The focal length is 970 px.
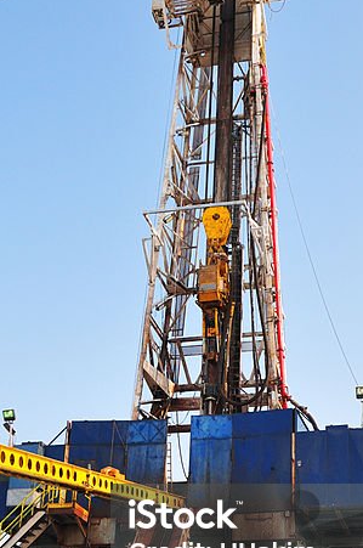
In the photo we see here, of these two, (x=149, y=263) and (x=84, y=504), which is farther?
(x=149, y=263)

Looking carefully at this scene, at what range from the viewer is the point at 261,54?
33.6m

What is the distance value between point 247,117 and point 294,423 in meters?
12.3

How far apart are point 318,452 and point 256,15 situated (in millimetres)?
16453

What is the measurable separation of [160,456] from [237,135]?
41.1ft

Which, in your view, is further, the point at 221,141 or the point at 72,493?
the point at 221,141

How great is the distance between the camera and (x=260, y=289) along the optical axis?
97.3 ft

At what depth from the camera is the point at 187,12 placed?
112 ft

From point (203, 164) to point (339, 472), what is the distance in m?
13.0

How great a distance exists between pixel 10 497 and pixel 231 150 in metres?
14.1

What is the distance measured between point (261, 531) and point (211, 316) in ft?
22.7

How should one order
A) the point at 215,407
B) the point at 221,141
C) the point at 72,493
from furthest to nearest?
the point at 221,141, the point at 215,407, the point at 72,493

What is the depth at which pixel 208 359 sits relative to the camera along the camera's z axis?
27979mm

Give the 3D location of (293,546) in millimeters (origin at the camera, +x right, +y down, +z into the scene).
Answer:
(2755, 6709, 23472)

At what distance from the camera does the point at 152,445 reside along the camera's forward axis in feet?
83.2

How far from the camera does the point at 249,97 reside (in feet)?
108

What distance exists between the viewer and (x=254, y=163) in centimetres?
3219

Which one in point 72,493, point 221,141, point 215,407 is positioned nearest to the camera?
point 72,493

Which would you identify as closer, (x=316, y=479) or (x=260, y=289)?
(x=316, y=479)

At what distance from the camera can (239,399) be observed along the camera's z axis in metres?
28.6

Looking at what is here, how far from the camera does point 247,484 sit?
79.3ft

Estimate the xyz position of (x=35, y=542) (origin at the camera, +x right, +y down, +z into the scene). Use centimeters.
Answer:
(-381, 703, 2502)

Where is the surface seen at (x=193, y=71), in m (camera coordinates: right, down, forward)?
(0.44, -7.14, 34.50)
